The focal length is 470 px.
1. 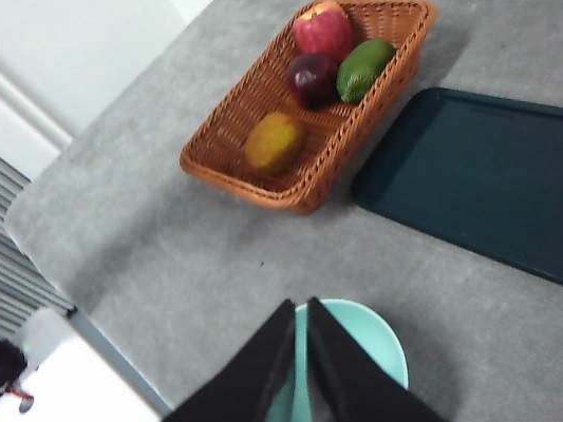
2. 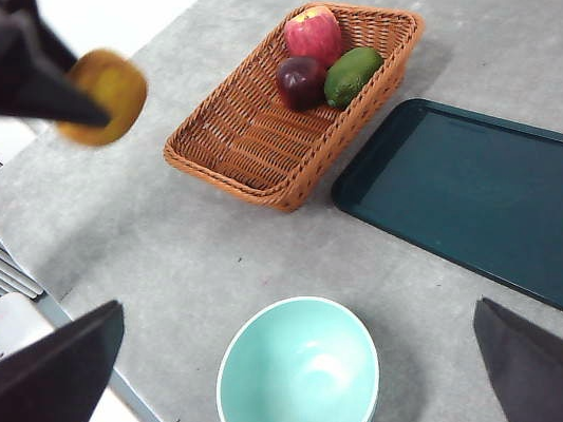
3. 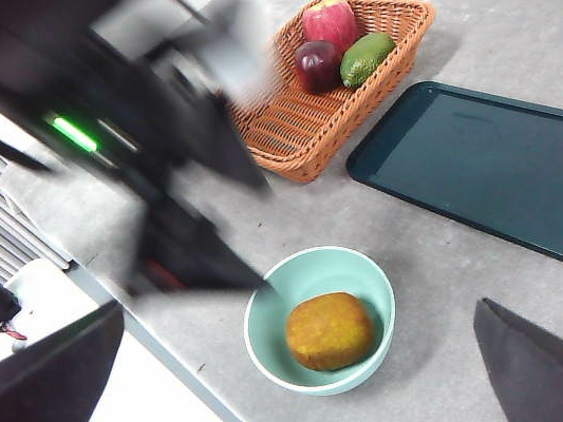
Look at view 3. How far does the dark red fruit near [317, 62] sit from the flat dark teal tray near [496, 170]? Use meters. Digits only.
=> 0.241
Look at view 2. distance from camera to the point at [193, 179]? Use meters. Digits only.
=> 0.586
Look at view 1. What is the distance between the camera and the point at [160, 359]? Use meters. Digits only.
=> 0.469
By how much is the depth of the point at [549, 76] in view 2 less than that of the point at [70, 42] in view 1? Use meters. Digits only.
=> 0.900
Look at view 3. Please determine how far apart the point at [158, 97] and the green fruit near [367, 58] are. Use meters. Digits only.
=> 0.382
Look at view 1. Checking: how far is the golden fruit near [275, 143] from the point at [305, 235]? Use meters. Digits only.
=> 0.102
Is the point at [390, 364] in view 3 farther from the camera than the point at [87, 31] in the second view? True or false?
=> false
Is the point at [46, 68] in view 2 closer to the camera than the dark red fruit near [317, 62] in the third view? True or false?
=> true
